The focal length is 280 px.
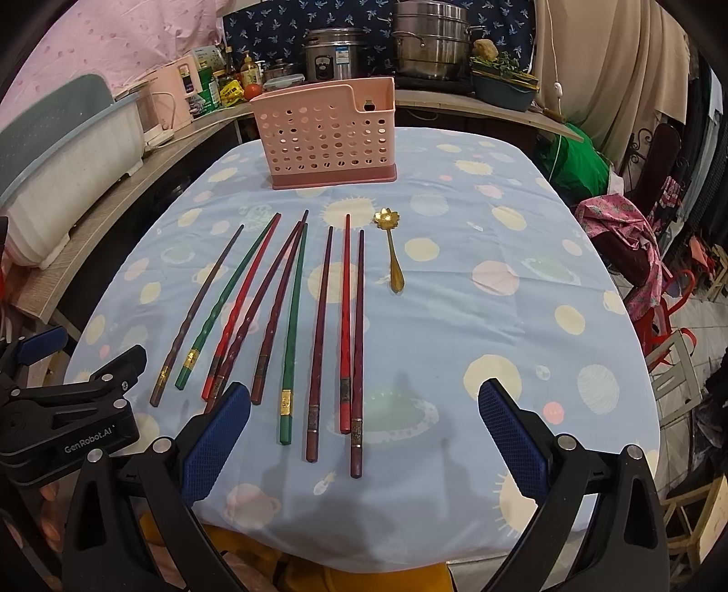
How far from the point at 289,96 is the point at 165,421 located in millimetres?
373

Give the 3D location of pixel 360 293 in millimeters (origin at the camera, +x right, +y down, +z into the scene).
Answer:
(-5, -11, 247)

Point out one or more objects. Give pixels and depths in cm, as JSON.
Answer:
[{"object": "holder", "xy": [326, 137], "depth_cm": 31.9}]

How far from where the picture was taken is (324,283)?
0.257 meters

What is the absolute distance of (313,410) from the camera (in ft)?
0.606

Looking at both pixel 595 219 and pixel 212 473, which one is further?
pixel 595 219

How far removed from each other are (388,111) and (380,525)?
0.407m

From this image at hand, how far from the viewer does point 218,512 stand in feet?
0.453

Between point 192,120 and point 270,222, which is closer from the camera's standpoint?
point 270,222

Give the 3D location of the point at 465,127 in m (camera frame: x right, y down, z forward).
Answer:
(0.332, -0.595, 0.760)

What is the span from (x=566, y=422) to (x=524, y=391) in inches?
1.81

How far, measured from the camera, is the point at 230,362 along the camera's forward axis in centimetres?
21.1

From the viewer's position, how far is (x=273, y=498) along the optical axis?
0.148 meters

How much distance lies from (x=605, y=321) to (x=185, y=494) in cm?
33.8

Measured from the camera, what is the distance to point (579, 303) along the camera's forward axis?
0.746ft

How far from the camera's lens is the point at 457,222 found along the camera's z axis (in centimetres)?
30.5

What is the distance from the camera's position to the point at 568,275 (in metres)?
0.250

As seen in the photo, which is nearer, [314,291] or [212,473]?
[212,473]
